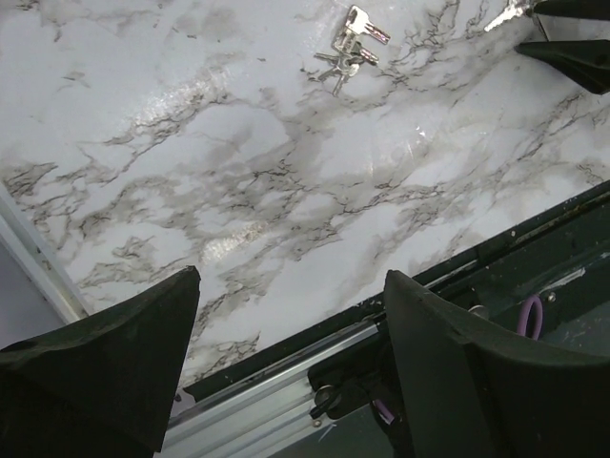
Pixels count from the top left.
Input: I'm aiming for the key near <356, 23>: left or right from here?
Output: right
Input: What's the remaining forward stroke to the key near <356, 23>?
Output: 24.2 cm
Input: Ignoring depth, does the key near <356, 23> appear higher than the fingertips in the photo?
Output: yes
